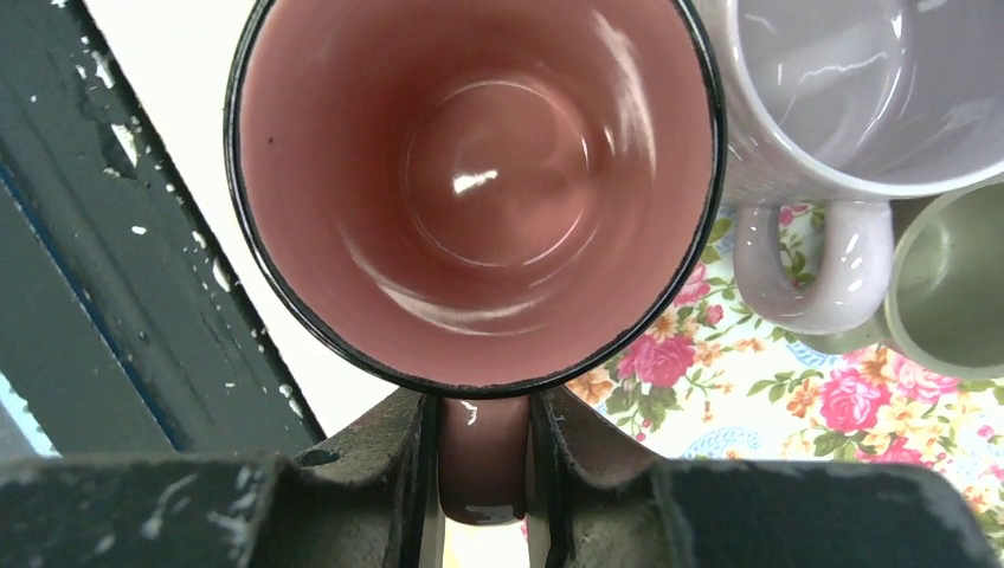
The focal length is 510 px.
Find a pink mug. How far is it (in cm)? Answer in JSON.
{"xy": [475, 141], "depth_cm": 12.6}
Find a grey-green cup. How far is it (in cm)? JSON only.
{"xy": [935, 322], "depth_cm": 18.7}
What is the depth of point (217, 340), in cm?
22.9
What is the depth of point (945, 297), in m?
0.192
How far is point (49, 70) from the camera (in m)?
0.206
